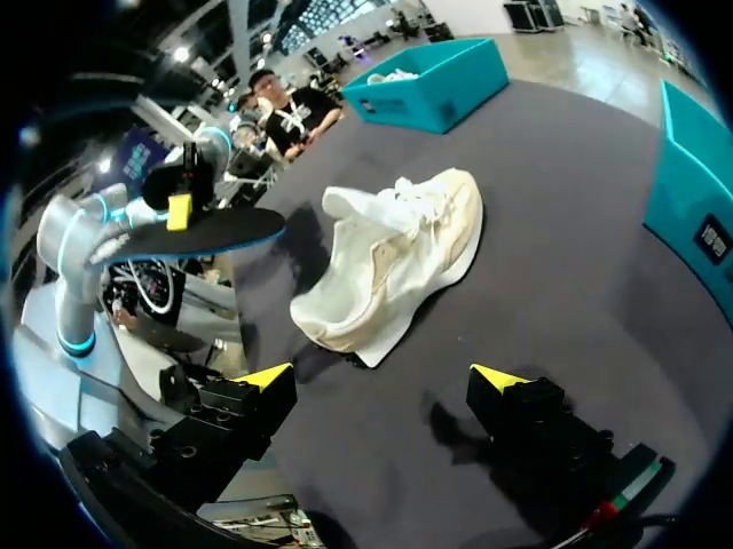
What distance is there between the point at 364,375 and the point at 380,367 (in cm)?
2.6

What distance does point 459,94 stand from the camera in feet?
1.221

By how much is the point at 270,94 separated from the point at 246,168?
4.127ft

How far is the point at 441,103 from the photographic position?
14.67 inches

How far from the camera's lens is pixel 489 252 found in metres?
0.279

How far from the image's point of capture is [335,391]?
0.308 metres

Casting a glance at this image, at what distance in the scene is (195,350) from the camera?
2.108 meters

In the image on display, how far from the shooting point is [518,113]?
347 mm

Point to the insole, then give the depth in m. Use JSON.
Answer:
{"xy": [195, 236], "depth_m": 0.166}

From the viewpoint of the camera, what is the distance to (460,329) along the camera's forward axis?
0.852 feet

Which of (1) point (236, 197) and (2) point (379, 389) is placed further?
(1) point (236, 197)

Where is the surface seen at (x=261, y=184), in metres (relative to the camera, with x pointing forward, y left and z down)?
(2.412, 1.415, -1.134)

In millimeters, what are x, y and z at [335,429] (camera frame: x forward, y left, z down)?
(281, 65, 203)

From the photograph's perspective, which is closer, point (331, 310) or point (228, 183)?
point (331, 310)

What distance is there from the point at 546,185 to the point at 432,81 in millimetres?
286

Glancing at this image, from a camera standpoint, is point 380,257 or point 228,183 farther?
point 228,183

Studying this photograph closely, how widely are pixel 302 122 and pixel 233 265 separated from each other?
1.129 metres

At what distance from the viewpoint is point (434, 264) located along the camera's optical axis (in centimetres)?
25.8

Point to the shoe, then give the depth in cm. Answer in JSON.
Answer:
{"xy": [402, 251], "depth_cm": 22.9}
